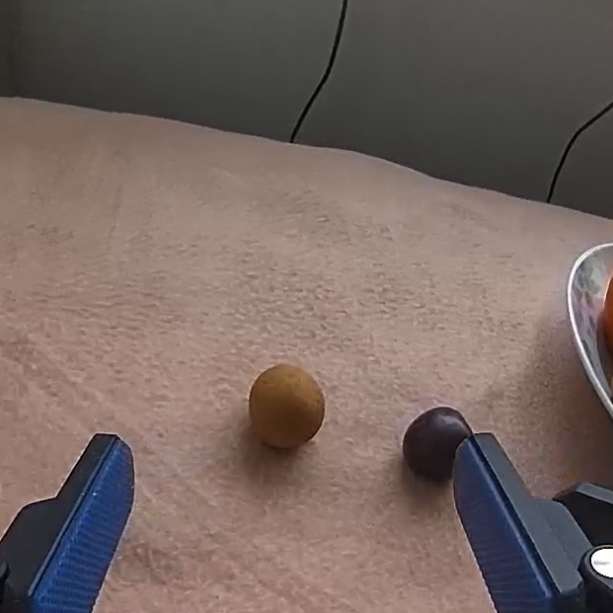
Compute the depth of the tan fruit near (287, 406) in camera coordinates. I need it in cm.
Somewhere near 18.5 centimeters.

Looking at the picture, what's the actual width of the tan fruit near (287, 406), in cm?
My estimate is 2.4 centimeters.

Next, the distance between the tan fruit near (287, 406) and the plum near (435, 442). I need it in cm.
Roughly 5.1 centimeters.

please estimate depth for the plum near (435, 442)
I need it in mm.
That's 190 millimeters.

